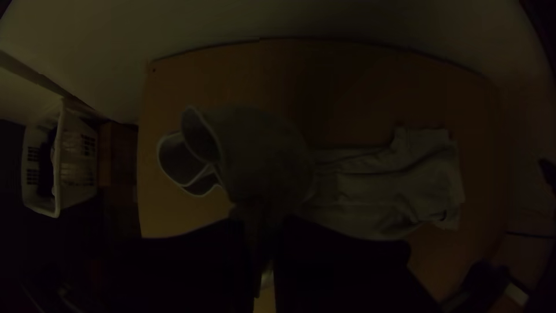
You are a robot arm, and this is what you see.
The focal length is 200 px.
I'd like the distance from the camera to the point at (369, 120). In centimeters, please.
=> Roughly 33.0cm.
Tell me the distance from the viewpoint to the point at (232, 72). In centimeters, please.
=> It's 35.3cm away.
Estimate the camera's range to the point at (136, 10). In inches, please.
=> Depth: 8.8in.
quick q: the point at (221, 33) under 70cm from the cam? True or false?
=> True
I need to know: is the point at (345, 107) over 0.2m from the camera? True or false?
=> True
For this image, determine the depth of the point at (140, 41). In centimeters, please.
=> The point at (140, 41) sits about 30.8cm away.
